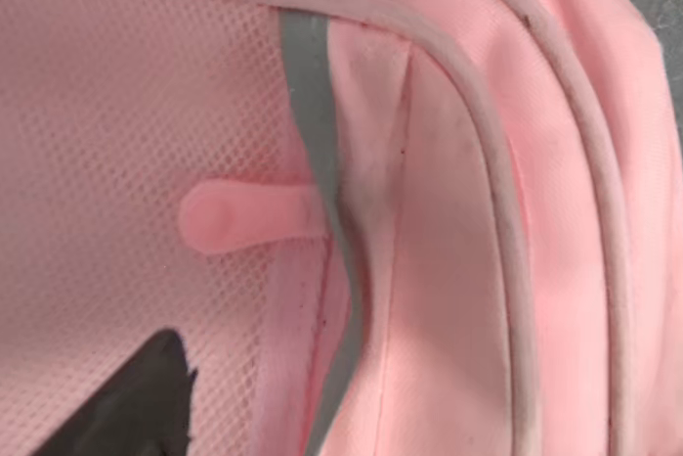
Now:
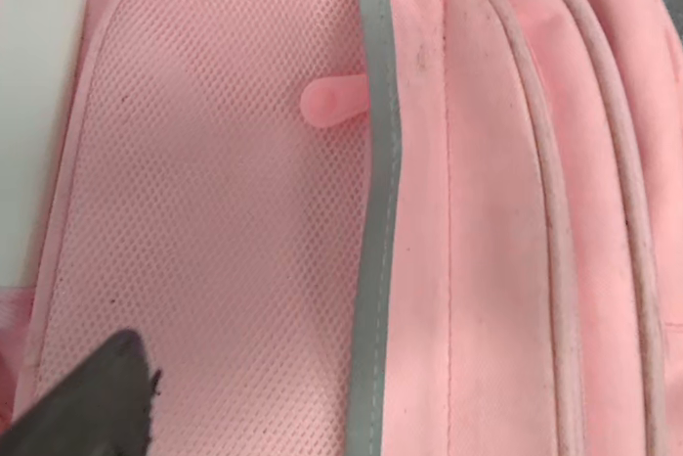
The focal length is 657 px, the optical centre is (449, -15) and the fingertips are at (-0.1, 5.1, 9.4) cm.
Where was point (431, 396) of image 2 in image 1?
out of view
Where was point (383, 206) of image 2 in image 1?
[286, 381]
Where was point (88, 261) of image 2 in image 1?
out of view
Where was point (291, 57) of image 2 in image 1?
[169, 141]
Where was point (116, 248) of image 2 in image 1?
out of view
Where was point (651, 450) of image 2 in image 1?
out of view
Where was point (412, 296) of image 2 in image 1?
out of view
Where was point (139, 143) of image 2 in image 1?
out of view
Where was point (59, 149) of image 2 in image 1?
out of view
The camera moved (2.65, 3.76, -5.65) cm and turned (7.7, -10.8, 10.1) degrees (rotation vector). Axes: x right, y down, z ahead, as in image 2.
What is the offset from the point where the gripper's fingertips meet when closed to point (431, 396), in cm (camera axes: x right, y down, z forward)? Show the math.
In image 1: out of view, so can't triangulate
Depth ≈ 17.5 cm
Right of the camera ≈ -0.5 cm
Down from the camera ≈ 10.2 cm
Offset = (right, down, depth) − fingertips = (-0.5, 10.2, 17.5) − (-0.1, 5.1, 9.4) = (-0.4, 5.1, 8.1) cm
Between the fingers? no
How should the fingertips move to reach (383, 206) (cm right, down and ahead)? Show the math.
In image 1: (286, 381)
Lens distortion: small
Corrected for the turn = (286, 381) rotated by (-7.7, 10.8, -10.1) degrees = (488, 517)
Shift in y = 517 − 206 = 311 px
Pixels from centre = 517 − (-15) = 532 px
Depth = (focal length × move down − pixels from centre × move ahead) ÷ shift = (657 × 3.76 − 532 × (-5.65)) ÷ 311 = (2470.32 − (-3005.8)) ÷ 311 = 5476.12 ÷ 311 = 17.6 cm
Right of the camera ≈ -1.8 cm
Down from the camera ≈ 5.5 cm
Offset = (right, down, depth) − fingertips = (-1.8, 5.5, 17.6) − (-0.1, 5.1, 9.4) = (-1.7, 0.4, 8.2) cm
Between the fingers? no
